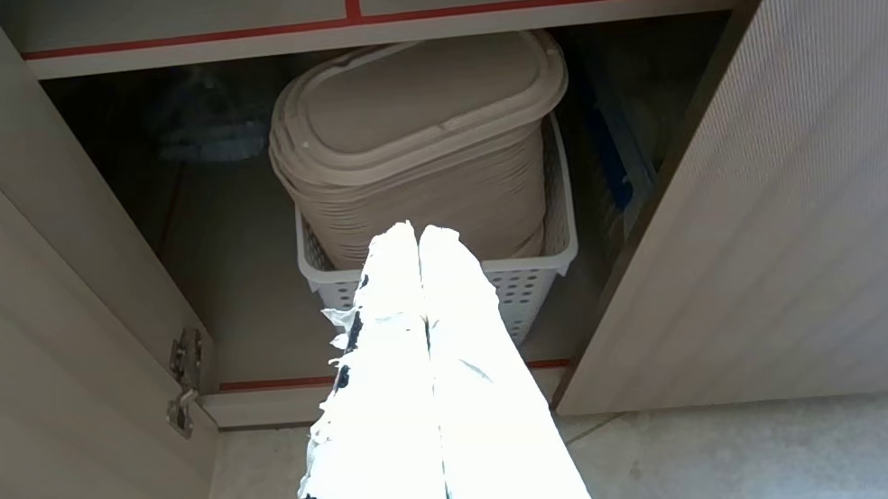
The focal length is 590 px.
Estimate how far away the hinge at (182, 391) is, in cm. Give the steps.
True span ~ 10.9 cm
Edge pixels: (179, 433), (187, 328)
Apparent span = sqrt((187 - 179)**2 + (433 - 328)**2) = 105 px
Depth = focal length * true span / apparent span = 590 * 10.9 / 105 = 61.2 cm
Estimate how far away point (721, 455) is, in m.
0.692
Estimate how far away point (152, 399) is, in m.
0.549
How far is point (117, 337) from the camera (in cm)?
49.1
